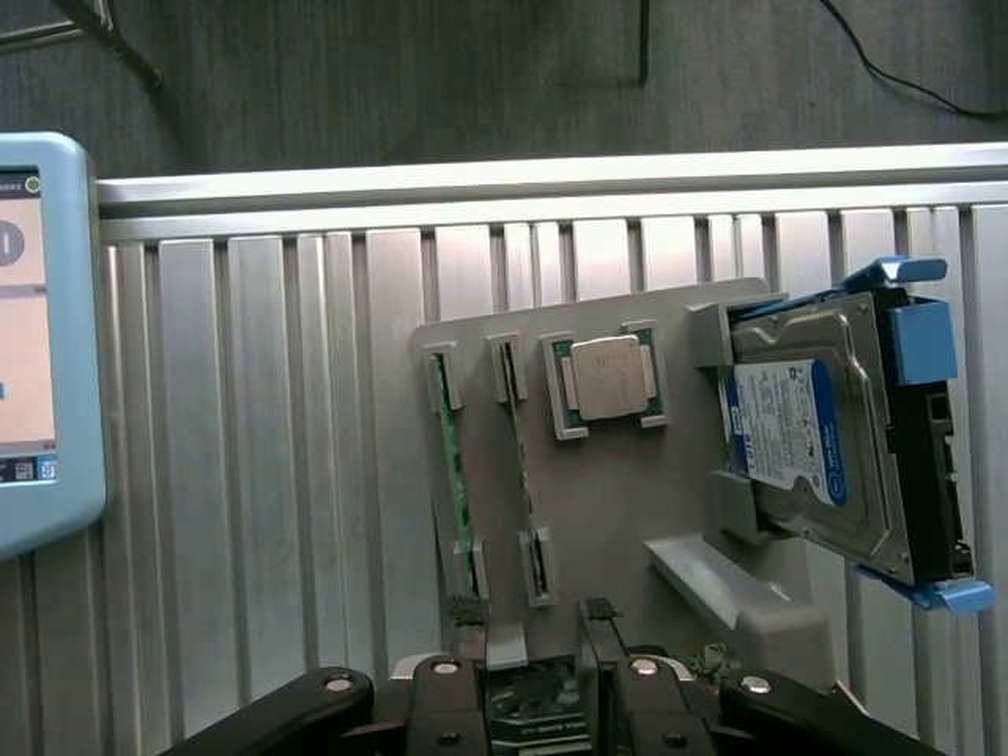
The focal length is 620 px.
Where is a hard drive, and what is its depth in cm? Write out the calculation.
Location: (835, 392)
Endpoints: (830, 291), (854, 560)
Apparent size = √((854 − 830)² + (560 − 291)²) = 270 px
Real size ≈ 10.4 cm
Depth = focal length × real size / apparent size = 620 × 10.4 / 270 = 23.9 cm
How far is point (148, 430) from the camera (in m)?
0.349
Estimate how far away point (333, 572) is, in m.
0.351
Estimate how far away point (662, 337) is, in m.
0.353
